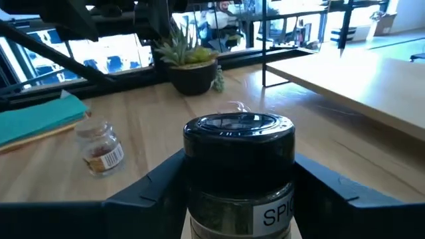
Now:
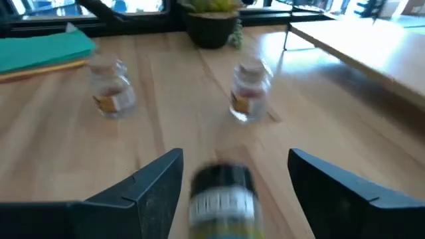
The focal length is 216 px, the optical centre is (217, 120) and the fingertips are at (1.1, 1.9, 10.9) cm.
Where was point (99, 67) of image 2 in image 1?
[87, 131]
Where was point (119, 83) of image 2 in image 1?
[107, 143]
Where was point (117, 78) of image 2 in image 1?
[105, 138]
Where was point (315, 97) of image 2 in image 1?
[298, 129]
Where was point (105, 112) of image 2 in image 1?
[96, 172]
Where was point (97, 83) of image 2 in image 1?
[86, 146]
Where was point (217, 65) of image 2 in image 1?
[202, 110]
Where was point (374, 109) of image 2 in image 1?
[359, 135]
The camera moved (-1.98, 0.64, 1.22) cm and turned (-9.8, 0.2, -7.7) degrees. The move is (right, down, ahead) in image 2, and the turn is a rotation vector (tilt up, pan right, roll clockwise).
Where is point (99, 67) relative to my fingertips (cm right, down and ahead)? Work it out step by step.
Same point in image 1: (87, 131)
Lens distortion: small
With the camera's turn undone = (87, 131) rotated by (9.8, -0.2, 7.7) degrees = (86, 76)
Shift in x = 86 - 99 = -13 px
Pixels from centre = 86 - 217 = -131 px
Depth = (focal length · move right - pixels from centre · move ahead) / shift = (216 · (-1.98) - (-131) · 1.22) / (-13) = (-427.68 - (-159.82)) / (-13) = -267.86 / (-13) = 20.6 cm
Right of the camera = (x - centre x) · depth / focal length = (99 - 217) · 20.6 / 216 = -11.3 cm
Down from the camera = (y - centre y) · depth / focal length = (67 - 120) · 20.6 / 216 = -5.1 cm
Offset = (right, down, depth) - fingertips = (-11.3, -5.1, 20.6) - (1.1, 1.9, 10.9) = (-12.4, -7.0, 9.7) cm
Between the fingers? no
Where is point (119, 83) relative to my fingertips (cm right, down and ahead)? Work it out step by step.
Same point in image 1: (107, 143)
Lens distortion: small
With the camera's turn undone = (107, 143) rotated by (9.8, -0.2, 7.7) degrees = (106, 91)
Shift in x = 106 - 119 = -13 px
Pixels from centre = 106 - 217 = -111 px
Depth = (focal length · move right - pixels from centre · move ahead) / shift = (216 · (-1.98) - (-111) · 1.22) / (-13) = (-427.68 - (-135.42)) / (-13) = -292.26 / (-13) = 22.5 cm
Right of the camera = (x - centre x) · depth / focal length = (119 - 217) · 22.5 / 216 = -10.2 cm
Down from the camera = (y - centre y) · depth / focal length = (83 - 120) · 22.5 / 216 = -3.9 cm
Offset = (right, down, depth) - fingertips = (-10.2, -3.9, 22.5) - (1.1, 1.9, 10.9) = (-11.3, -5.8, 11.6) cm
Between the fingers? no
